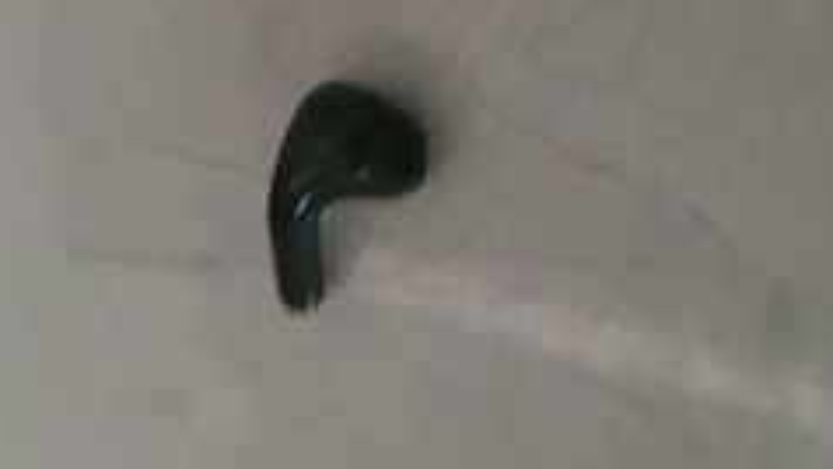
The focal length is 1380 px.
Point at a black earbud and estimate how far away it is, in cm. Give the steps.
Position in the image: (351, 141)
Opposite edges: (274, 244), (393, 105)
Apparent size = √((393 - 274)² + (244 - 105)²) = 183 px
True size ≈ 2.2 cm
Depth = focal length · true size / apparent size = 1380 · 2.2 / 183 = 16.6 cm
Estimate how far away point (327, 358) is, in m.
0.18
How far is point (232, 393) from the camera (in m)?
0.19
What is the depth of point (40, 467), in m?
0.22
